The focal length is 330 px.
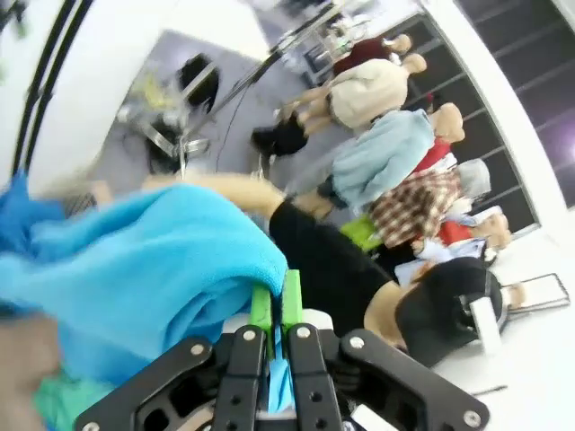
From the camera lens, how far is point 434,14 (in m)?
4.123

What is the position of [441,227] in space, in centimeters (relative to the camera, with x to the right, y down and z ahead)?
(109.1, 3.0, 213.3)

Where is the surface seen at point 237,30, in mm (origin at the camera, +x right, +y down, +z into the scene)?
(-312, -1218, 1792)

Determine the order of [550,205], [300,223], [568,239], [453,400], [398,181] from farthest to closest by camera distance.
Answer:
[550,205] > [568,239] > [398,181] > [300,223] > [453,400]

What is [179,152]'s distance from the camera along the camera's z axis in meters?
2.019

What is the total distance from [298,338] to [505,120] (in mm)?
5341

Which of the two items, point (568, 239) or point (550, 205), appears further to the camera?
point (550, 205)

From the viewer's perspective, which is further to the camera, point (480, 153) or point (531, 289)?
point (480, 153)

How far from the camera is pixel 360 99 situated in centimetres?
252.9

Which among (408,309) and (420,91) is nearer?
(408,309)

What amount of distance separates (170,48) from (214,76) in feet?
2.273

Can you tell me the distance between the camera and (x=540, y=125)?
12.057 feet

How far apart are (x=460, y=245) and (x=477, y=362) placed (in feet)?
5.144

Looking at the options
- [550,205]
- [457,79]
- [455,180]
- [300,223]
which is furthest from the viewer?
[457,79]

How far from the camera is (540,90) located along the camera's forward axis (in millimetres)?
3511

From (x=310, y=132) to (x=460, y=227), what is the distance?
1.601 meters

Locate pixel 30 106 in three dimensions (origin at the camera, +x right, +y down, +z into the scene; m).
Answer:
(-0.521, -0.237, 0.482)

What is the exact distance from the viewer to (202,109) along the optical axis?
103.80 inches

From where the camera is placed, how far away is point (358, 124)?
2740 millimetres

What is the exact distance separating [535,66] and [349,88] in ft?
11.664

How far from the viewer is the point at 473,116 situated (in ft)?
14.302

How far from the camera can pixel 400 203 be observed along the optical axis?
80.72 inches

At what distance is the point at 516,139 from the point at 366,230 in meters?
3.661
